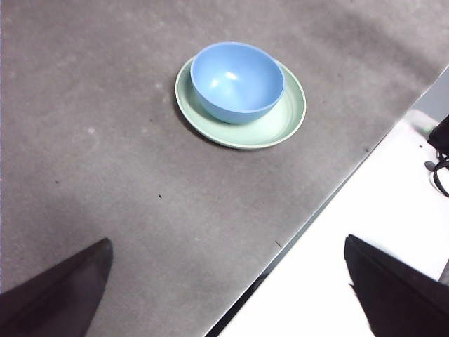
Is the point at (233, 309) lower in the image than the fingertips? Yep
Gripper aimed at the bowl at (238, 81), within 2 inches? Yep
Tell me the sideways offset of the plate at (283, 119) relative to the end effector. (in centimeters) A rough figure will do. 8 right
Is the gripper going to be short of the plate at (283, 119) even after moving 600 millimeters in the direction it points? Nope
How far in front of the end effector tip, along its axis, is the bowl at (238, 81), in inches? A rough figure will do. 17
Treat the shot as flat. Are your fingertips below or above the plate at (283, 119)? Below
